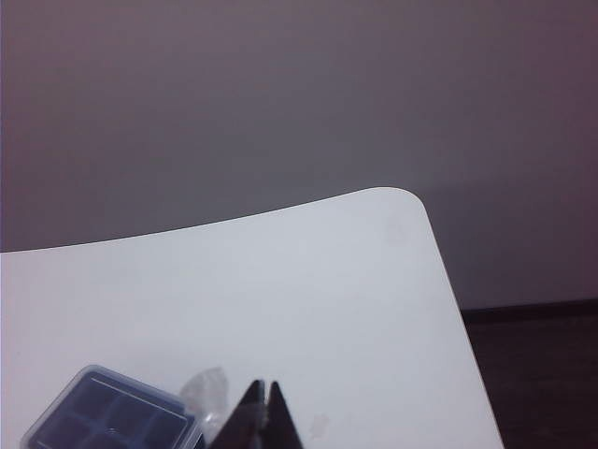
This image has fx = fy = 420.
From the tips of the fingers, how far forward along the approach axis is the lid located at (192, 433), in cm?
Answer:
9.3 cm ahead.
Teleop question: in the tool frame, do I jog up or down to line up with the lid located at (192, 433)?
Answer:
Move down.
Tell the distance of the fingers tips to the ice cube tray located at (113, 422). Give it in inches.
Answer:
My estimate: 9.3 in.
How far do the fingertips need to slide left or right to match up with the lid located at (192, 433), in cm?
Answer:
6.2 cm to the left or so.
